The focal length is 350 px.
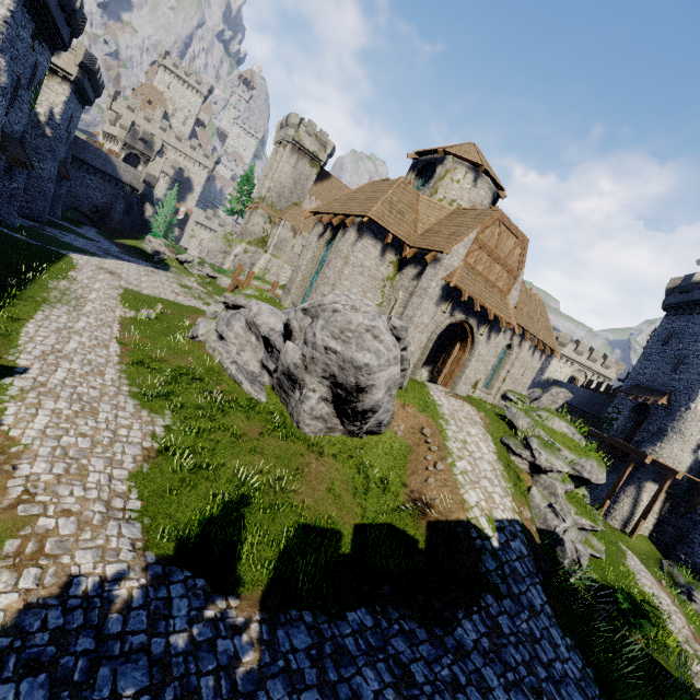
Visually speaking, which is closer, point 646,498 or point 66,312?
point 66,312

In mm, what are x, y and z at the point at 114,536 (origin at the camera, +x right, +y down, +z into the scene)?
(-4533, 3586, 6730)

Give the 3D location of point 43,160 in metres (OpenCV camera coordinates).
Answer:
(-30.60, -18.93, 34.91)

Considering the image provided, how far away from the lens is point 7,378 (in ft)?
32.1

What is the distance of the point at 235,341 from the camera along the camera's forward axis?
57.4 feet

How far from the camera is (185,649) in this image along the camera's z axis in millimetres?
5496

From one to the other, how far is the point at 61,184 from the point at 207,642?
54787 millimetres

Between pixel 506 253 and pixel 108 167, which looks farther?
pixel 108 167

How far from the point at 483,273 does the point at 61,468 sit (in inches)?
698

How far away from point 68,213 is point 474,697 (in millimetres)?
63802

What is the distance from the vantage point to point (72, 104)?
36656 millimetres

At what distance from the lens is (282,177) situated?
177 feet

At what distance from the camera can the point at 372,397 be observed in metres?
12.3

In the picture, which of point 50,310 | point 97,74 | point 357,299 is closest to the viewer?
point 357,299

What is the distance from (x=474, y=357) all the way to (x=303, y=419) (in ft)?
36.3

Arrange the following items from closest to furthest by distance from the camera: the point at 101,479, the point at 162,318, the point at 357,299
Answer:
1. the point at 101,479
2. the point at 357,299
3. the point at 162,318

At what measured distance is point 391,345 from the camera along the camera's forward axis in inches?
460

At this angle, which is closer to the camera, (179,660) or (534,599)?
(179,660)

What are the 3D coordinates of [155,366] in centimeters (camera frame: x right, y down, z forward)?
(-746, 65, 1345)

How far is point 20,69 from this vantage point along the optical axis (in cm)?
2191

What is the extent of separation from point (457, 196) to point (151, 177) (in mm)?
56005

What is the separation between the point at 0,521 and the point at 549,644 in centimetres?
1172

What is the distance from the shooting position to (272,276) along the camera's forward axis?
54.4 metres
